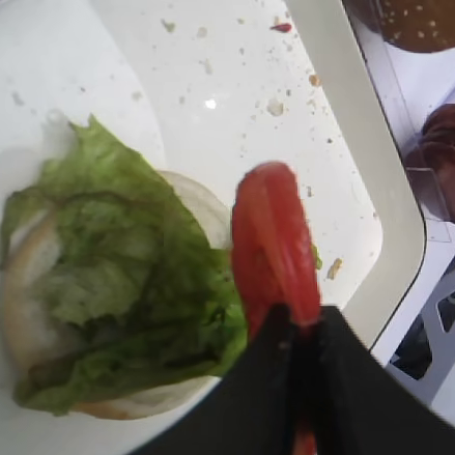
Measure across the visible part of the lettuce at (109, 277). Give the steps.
Real size ≈ 8.1 cm
Endpoints: (76, 144), (137, 391)
Size in pixels = √((137 - 76)² + (391 - 144)²) = 254 px
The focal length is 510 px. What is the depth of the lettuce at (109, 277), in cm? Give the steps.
Depth = focal length · real size / size in pixels = 510 · 8.1 / 254 = 16.3 cm
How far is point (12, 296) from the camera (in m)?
0.153
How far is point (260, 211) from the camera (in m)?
0.114
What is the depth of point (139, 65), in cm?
18.6
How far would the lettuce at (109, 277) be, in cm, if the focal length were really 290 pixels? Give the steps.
Depth = focal length · real size / size in pixels = 290 · 8.1 / 254 = 9.2 cm
